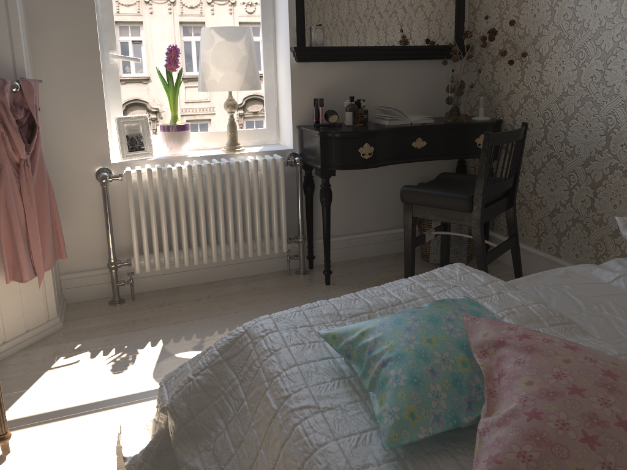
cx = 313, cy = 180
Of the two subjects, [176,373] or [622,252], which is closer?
[176,373]

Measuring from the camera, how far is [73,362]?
84.8 inches

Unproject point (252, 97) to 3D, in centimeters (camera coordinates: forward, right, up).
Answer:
(312, -35, 48)

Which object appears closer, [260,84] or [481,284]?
[481,284]

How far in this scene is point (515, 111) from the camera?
292 centimetres

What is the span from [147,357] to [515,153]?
1.80 m

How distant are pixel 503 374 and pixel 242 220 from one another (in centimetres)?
205

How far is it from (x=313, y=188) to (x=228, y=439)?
1.90 meters

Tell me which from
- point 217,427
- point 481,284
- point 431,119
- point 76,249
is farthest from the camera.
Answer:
point 431,119

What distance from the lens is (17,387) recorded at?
1.99 metres

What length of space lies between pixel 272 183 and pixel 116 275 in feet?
2.95

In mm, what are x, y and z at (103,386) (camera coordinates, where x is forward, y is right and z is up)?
(1983, -772, -756)

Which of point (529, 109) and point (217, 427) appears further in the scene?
point (529, 109)

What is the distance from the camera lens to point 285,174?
3006 mm

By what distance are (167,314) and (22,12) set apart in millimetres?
1487

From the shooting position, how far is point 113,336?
2.36m

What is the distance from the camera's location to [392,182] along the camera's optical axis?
325 cm

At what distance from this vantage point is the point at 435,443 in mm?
896

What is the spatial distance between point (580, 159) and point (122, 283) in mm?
2301

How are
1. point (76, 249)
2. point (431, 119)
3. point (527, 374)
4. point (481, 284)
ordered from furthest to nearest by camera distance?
point (431, 119) → point (76, 249) → point (481, 284) → point (527, 374)

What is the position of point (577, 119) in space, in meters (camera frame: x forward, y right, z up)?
(2.54, 1.24, 0.29)

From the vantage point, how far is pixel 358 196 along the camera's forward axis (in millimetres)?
3191

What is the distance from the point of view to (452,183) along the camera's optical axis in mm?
2598
